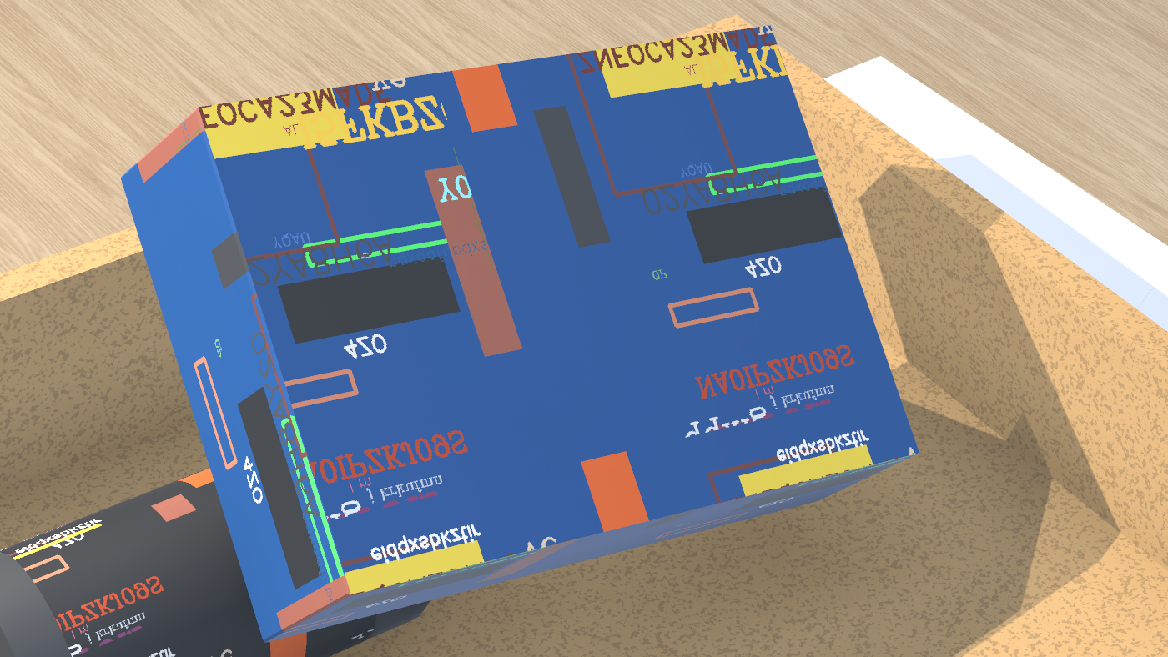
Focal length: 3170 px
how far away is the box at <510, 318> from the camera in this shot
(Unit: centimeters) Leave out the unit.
91.2
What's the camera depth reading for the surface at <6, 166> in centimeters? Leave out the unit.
283.7
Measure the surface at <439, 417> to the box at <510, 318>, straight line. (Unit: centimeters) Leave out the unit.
4.1
